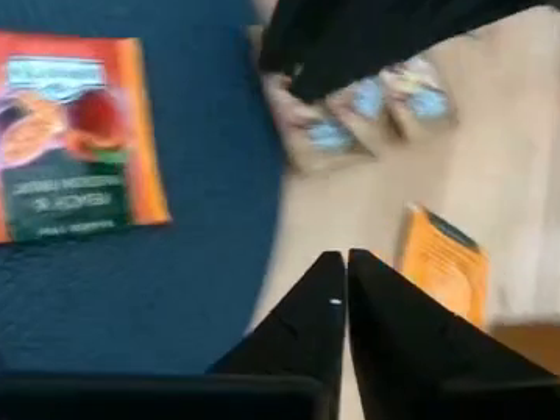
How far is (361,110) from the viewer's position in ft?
0.862

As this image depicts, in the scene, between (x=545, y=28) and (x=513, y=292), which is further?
(x=545, y=28)

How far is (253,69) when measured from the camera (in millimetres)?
240

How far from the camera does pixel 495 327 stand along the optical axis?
289mm

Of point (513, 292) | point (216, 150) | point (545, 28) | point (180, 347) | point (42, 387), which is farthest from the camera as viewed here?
point (545, 28)

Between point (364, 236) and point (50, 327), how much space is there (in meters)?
0.149

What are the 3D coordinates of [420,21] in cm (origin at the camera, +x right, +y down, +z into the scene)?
(3.7, -5.0, 13.1)

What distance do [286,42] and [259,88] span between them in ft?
0.318

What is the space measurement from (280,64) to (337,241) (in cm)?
11.7

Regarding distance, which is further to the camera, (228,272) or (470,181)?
(470,181)

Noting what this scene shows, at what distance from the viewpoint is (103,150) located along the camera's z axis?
0.191 meters

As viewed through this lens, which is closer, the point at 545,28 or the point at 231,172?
the point at 231,172

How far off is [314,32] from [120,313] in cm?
11.8

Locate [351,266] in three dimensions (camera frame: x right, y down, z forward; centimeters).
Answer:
(1.4, 1.1, 9.7)

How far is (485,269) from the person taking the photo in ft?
0.975

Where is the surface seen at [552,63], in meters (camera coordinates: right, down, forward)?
(0.228, -0.122, 0.411)

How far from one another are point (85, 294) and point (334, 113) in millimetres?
144

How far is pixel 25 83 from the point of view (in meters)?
0.180

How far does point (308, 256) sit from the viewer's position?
23.4 cm

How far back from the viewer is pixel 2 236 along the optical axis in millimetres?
166

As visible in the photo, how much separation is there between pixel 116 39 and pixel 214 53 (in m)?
0.045

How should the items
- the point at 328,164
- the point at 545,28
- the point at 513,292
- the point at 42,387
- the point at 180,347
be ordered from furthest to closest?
the point at 545,28
the point at 513,292
the point at 328,164
the point at 180,347
the point at 42,387

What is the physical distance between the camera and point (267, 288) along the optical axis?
218mm
